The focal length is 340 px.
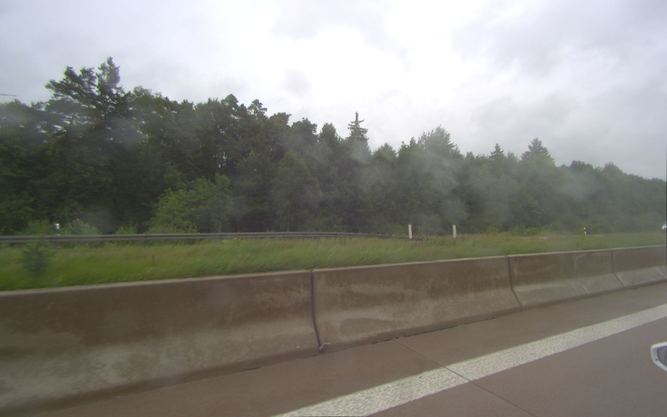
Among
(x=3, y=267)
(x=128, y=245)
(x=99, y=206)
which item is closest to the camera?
(x=3, y=267)

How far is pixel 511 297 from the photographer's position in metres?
5.33

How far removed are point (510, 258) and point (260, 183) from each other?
47847 millimetres

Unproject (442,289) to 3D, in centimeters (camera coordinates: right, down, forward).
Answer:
(148, 105, 474)

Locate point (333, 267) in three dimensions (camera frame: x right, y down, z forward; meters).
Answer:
(-0.03, 0.64, 4.00)

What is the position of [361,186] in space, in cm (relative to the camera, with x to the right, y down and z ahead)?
(413, -388, 5578)

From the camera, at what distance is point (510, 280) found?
550 centimetres

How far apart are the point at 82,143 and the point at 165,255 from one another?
4678 centimetres

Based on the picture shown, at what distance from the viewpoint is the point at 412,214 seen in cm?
5909

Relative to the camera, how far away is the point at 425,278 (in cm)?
461

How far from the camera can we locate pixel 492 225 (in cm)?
4767

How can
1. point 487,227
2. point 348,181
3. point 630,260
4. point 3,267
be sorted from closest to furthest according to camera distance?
point 3,267 → point 630,260 → point 487,227 → point 348,181

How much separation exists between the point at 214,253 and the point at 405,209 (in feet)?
185

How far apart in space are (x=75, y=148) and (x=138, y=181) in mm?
8505

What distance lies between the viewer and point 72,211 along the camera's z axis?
38.7m

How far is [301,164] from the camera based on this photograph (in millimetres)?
48622

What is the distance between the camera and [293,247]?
15.5ft

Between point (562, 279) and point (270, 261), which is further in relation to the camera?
point (562, 279)

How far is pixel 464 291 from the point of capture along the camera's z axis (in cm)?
492

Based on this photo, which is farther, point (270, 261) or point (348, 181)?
point (348, 181)

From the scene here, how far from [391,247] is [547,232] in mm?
7110

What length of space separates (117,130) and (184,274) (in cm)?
4974

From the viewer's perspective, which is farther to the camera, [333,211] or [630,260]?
[333,211]
